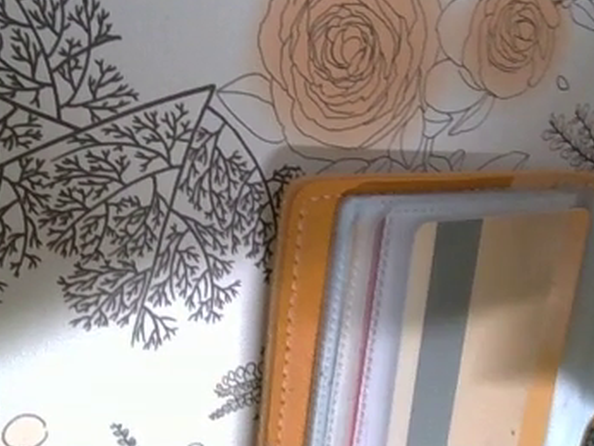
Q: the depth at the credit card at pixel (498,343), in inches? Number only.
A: 6.1
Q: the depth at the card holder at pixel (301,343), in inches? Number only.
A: 5.0
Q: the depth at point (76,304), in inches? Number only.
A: 4.4
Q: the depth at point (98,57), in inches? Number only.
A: 4.1
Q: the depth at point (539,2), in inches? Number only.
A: 5.8
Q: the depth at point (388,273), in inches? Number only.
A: 5.1
